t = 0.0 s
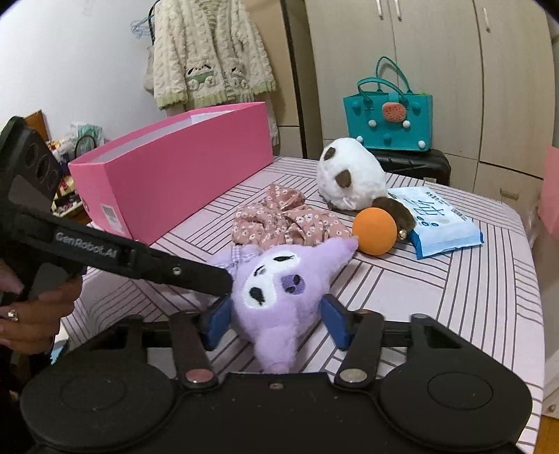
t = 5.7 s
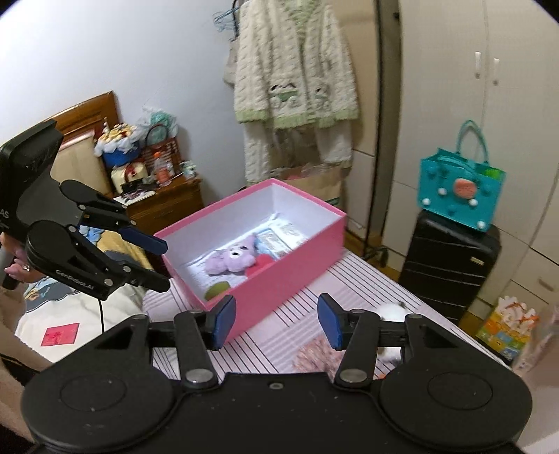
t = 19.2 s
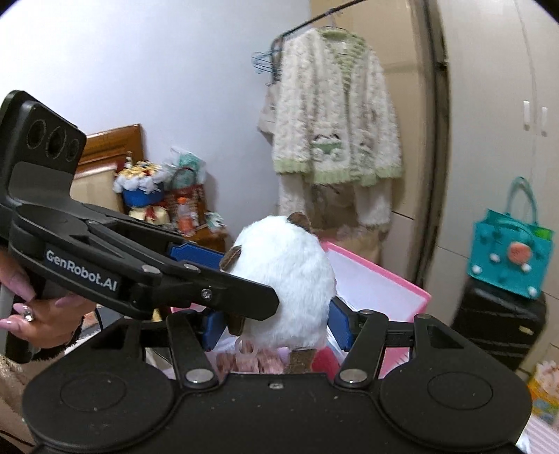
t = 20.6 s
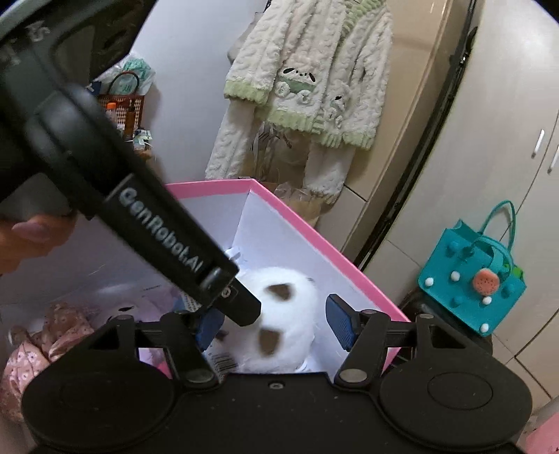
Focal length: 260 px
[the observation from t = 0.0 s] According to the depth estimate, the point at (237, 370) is 14.4 cm from the camera.
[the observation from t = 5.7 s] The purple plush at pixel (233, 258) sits 47.7 cm from the camera.
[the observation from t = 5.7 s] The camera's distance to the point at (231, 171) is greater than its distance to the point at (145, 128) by 58.2 cm.
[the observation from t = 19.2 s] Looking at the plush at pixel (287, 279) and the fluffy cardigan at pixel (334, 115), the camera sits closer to the plush.
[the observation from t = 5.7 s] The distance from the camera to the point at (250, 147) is 109.3 cm.
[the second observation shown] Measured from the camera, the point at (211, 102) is 139.7 cm away.
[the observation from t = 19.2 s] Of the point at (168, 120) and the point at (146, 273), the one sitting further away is the point at (168, 120).
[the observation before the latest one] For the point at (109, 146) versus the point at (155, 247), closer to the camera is the point at (155, 247).
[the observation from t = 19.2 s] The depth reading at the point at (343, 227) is 125.7 cm.
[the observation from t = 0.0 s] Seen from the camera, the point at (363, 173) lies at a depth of 24.3 cm.
